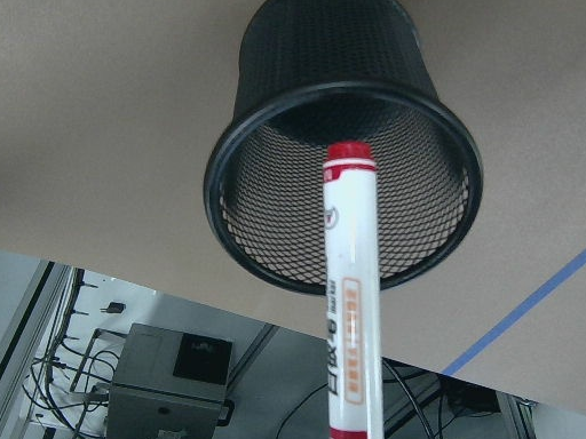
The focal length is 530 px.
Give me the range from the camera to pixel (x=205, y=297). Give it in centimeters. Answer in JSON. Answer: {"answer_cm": 35.6}
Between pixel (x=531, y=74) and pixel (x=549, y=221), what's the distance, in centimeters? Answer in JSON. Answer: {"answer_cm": 9.9}
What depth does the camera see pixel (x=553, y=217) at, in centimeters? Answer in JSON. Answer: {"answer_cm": 30.6}
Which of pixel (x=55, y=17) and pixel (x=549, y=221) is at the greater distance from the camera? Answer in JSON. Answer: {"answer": "pixel (x=549, y=221)"}
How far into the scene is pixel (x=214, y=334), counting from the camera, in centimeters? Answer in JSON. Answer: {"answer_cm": 158.5}
